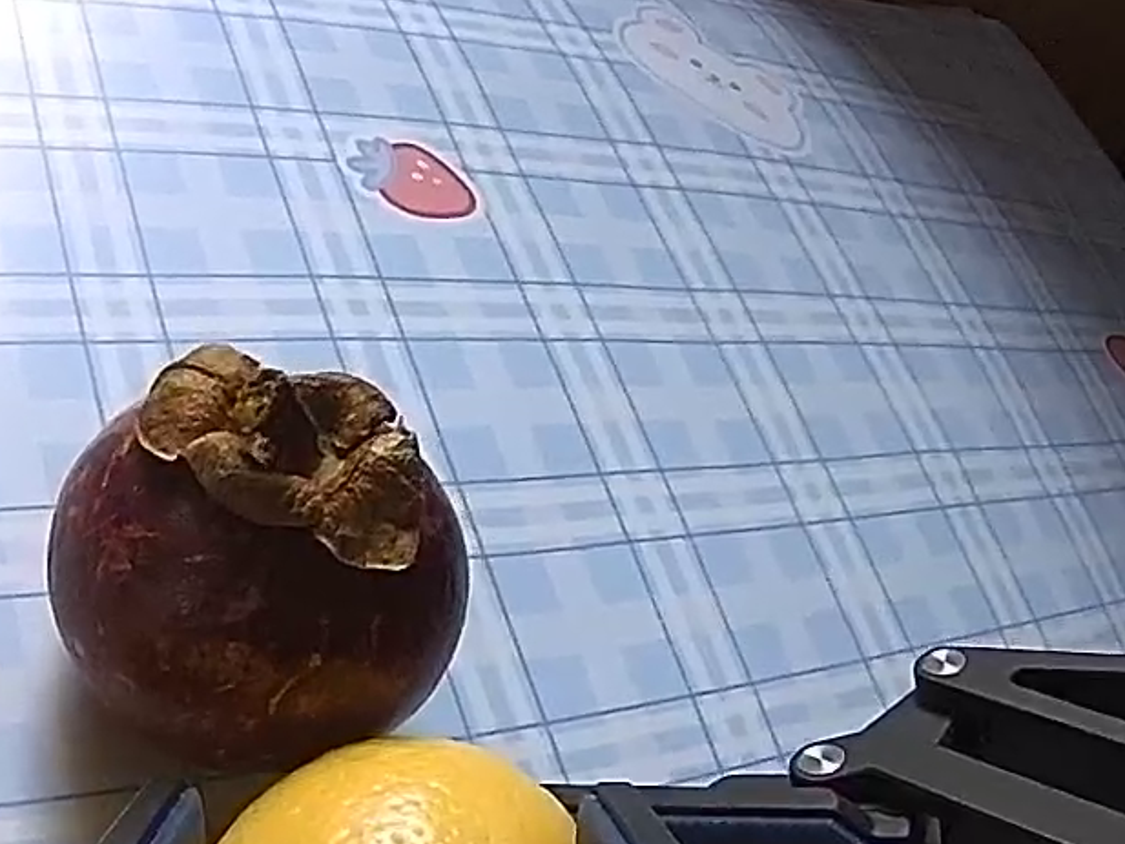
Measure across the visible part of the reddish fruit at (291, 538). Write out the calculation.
True span: about 5.5 cm
Edge pixels: (79, 668), (421, 460)
Span in pixels = sqrt((421 - 79)^2 + (668 - 460)^2) = 400 px
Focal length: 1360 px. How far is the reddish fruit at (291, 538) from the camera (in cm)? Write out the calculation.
Distance = focal length * true span / span in pixels = 1360 * 5.5 / 400 = 18.7 cm
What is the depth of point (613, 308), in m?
0.311
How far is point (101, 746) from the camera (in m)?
0.203
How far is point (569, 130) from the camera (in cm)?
34.5
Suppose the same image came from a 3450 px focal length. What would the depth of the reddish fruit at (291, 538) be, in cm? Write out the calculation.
Distance = focal length * true span / span in pixels = 3450 * 5.5 / 400 = 47.4 cm
